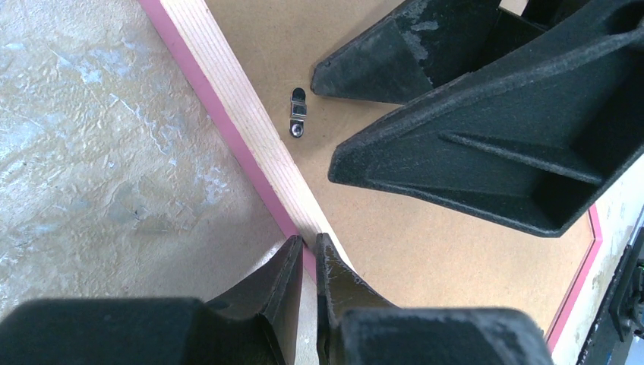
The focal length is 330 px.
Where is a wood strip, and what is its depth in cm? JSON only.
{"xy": [181, 18], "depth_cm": 11.7}
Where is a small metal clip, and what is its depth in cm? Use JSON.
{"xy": [298, 96], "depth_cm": 15.4}
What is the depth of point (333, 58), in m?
0.148
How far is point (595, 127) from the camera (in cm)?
9.4
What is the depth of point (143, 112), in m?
0.126
